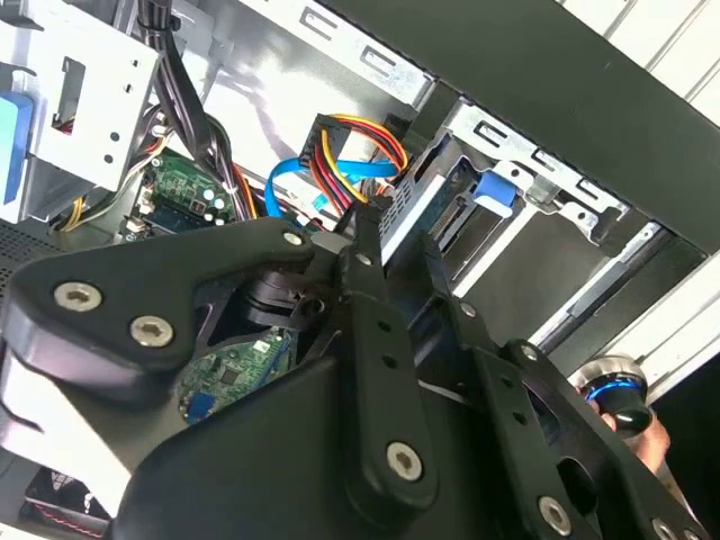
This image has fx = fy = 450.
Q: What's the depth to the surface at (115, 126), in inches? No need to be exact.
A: 7in
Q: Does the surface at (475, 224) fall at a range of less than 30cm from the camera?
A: Yes
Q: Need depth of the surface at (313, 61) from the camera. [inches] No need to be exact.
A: 12in
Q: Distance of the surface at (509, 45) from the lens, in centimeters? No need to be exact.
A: 14cm
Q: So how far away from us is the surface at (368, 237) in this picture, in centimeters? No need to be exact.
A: 13cm
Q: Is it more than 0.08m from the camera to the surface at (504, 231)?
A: Yes
